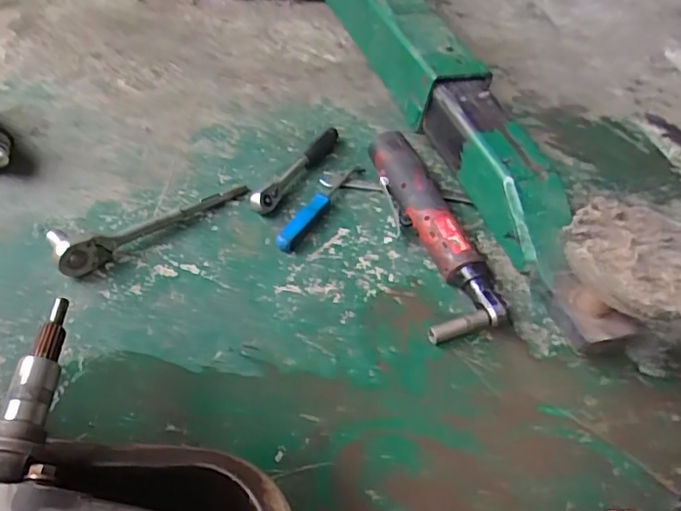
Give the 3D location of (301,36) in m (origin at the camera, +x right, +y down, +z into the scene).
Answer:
(-0.070, -0.389, 0.980)

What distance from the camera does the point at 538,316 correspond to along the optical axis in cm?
63.5

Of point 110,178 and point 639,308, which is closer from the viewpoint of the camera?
point 639,308

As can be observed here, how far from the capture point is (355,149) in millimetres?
797

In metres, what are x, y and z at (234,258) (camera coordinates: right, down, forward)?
(-0.121, 0.003, 0.625)

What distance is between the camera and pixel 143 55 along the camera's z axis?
2.819 feet

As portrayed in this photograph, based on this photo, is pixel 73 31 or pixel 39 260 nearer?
pixel 39 260

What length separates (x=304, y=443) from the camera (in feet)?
1.613

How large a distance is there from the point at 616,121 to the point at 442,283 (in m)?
0.499

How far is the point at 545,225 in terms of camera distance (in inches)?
23.72

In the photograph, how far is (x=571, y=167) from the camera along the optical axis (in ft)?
2.730

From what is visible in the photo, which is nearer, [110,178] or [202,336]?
[202,336]

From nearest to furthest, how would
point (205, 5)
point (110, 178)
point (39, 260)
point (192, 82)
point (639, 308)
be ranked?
point (639, 308) < point (39, 260) < point (110, 178) < point (192, 82) < point (205, 5)

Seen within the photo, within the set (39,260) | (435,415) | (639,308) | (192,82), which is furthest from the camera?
(192,82)

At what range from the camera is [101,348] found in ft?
1.716

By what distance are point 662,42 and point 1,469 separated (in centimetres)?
130.1

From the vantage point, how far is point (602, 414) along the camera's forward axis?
1.842 ft

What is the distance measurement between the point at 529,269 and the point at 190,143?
467 mm

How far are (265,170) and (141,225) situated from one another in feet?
0.626

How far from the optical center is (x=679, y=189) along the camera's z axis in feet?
2.747

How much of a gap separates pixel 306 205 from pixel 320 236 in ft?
0.153

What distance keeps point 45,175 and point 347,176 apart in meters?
0.385

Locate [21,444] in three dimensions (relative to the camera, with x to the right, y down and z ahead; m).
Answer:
(-0.185, 0.109, 0.308)
